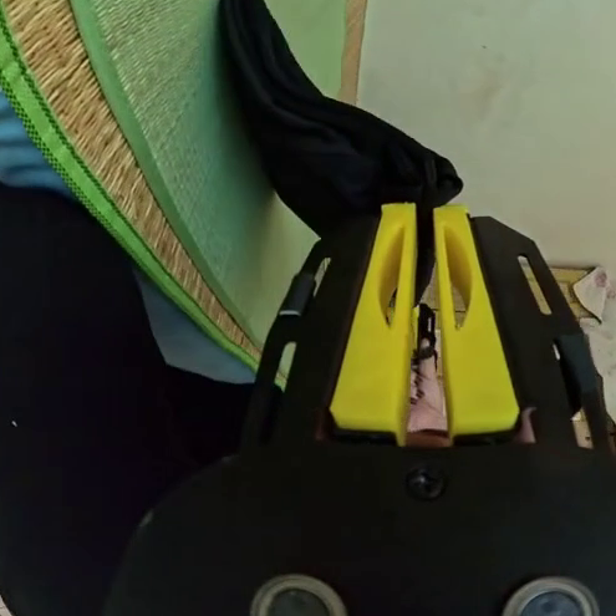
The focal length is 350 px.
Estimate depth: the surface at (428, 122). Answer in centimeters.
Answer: About 124.6 cm
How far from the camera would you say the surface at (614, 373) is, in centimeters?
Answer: About 162.6 cm
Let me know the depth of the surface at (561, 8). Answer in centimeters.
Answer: About 60.7 cm
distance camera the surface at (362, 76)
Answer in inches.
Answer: About 44.6 in
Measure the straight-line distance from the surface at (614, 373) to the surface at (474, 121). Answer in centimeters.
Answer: About 181.4 cm
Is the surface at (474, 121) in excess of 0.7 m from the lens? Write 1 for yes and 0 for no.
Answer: 1
